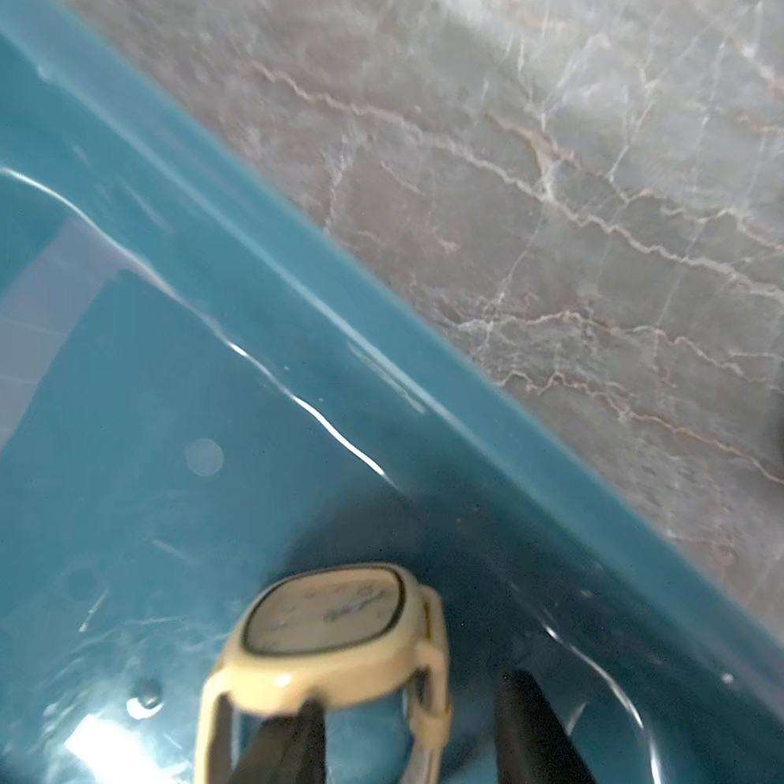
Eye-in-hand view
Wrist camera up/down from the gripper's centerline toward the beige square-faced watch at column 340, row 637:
up
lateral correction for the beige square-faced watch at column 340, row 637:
left
